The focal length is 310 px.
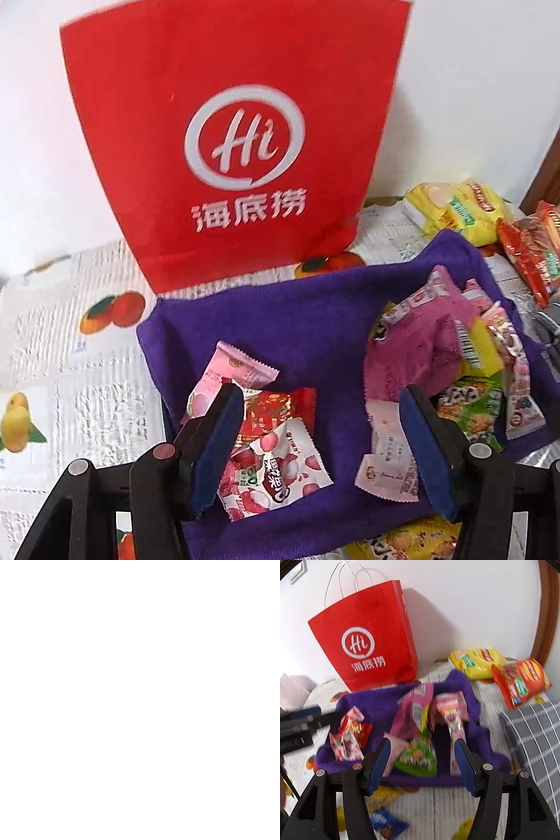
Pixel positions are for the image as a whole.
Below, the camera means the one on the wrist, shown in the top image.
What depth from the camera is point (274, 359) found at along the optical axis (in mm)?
255

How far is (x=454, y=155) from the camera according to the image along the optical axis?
39.3 cm

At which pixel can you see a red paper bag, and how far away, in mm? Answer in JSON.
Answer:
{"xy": [236, 129], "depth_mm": 195}

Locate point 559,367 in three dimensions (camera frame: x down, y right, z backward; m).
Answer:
(0.090, 0.303, -0.228)

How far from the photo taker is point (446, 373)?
0.670 ft

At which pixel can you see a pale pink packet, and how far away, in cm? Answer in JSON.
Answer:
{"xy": [388, 454], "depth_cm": 18.0}

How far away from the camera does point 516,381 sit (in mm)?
194

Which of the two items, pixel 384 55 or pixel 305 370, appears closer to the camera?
pixel 384 55

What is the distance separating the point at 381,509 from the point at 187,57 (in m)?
0.311

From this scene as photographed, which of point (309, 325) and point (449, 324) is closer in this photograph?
point (449, 324)

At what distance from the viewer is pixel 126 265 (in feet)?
1.116

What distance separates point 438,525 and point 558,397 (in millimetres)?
166

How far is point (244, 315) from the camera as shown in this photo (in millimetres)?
264

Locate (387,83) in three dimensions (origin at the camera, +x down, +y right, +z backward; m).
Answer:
(-0.147, 0.072, -0.186)

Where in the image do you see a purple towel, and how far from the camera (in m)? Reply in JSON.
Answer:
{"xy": [296, 323], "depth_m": 0.273}

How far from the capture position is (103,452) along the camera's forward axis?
19.9 centimetres

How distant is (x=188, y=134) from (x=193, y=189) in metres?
0.046

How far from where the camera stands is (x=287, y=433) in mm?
176

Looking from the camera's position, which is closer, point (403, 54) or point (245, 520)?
point (245, 520)

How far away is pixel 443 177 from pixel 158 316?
17.31 inches
